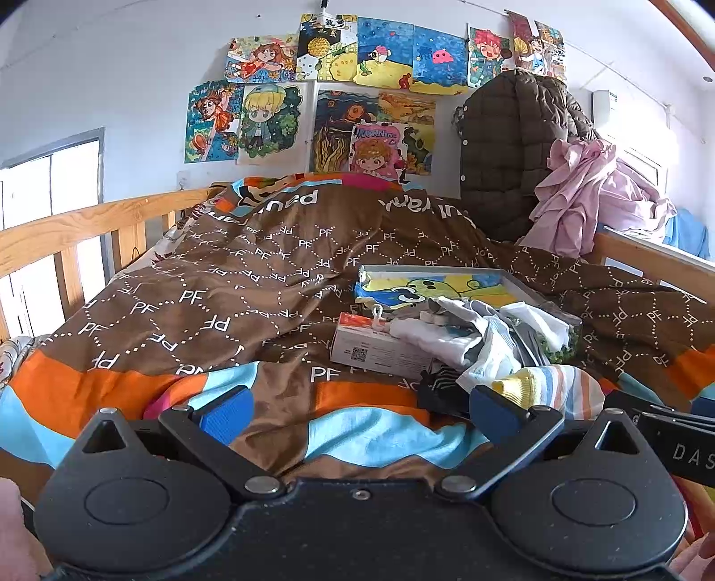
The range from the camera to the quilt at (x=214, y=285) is 0.444 meters.
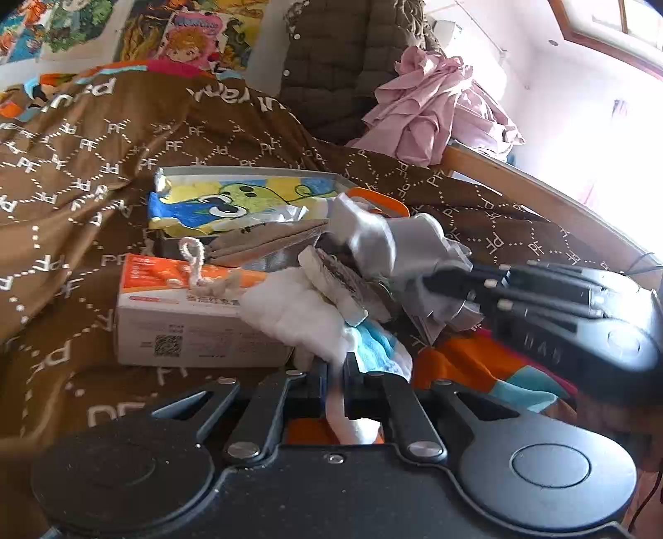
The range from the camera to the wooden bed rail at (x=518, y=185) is 0.560 meters.
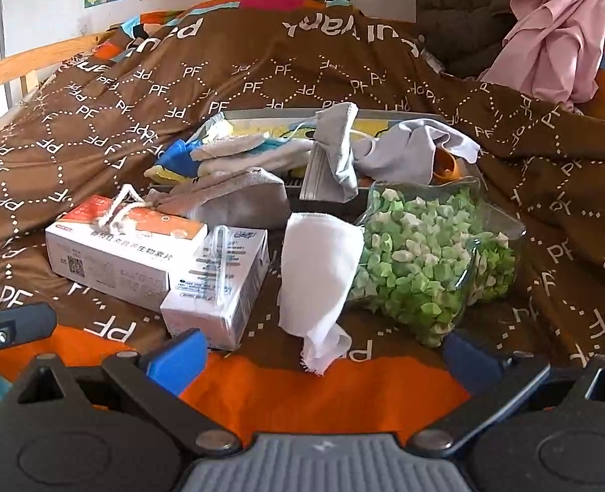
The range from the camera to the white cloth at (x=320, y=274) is 0.242 meters.
